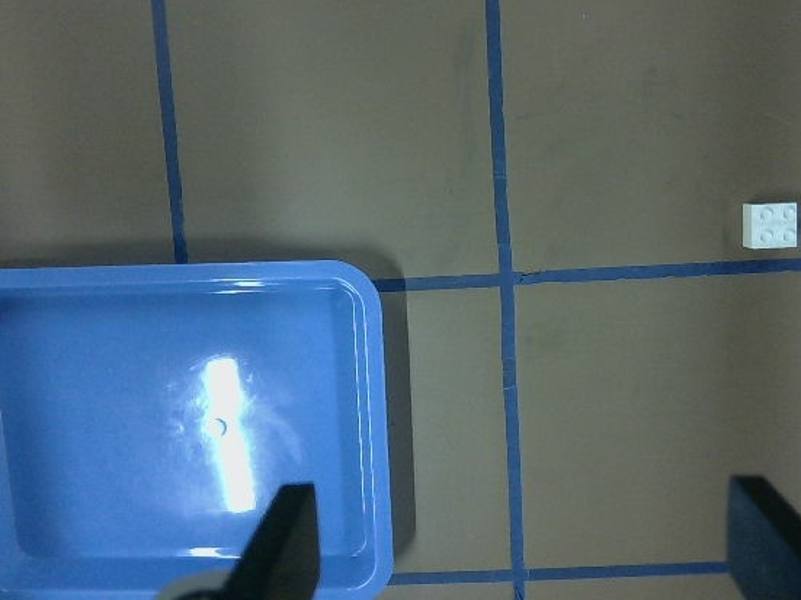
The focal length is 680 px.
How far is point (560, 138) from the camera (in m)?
0.496
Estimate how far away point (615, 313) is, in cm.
51.1
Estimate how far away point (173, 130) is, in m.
0.502
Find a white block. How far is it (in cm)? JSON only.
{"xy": [771, 223], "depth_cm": 48.2}
